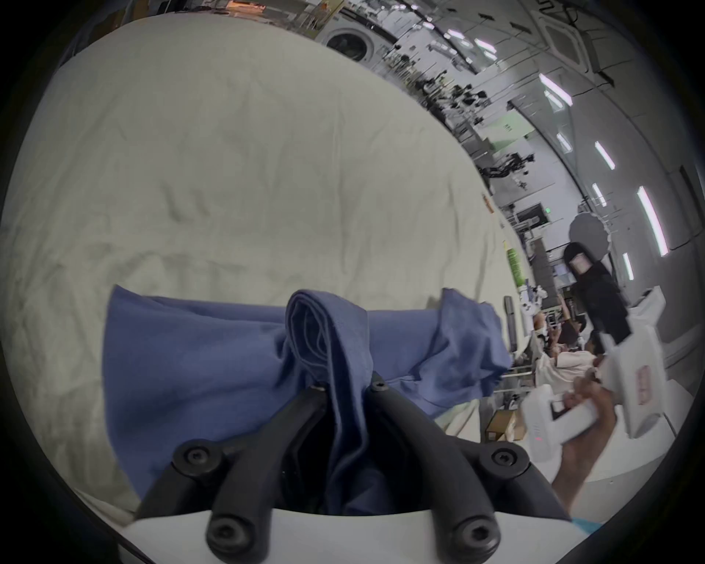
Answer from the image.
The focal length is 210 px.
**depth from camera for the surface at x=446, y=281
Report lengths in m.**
0.277

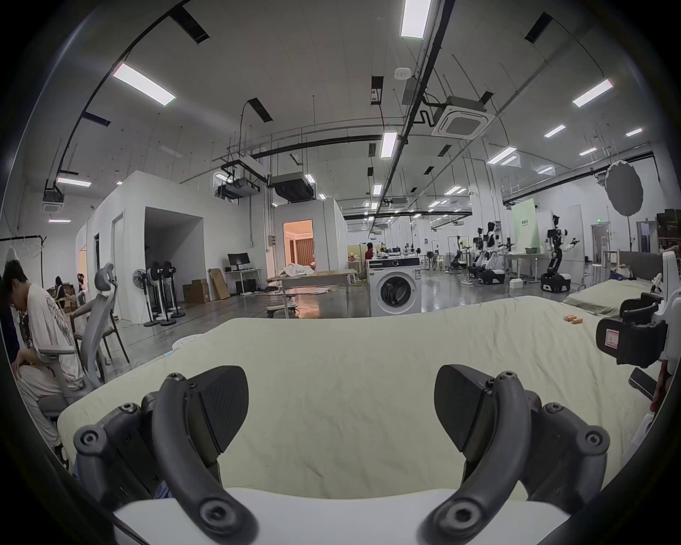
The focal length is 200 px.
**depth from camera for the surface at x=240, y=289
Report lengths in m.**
5.627

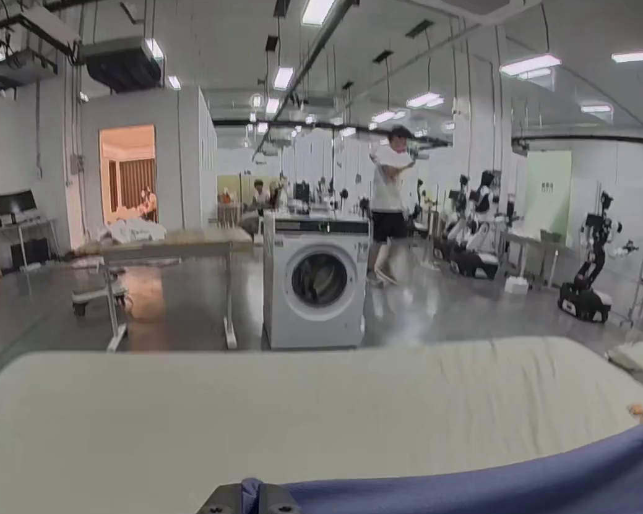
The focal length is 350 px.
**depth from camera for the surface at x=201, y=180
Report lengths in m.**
6.390

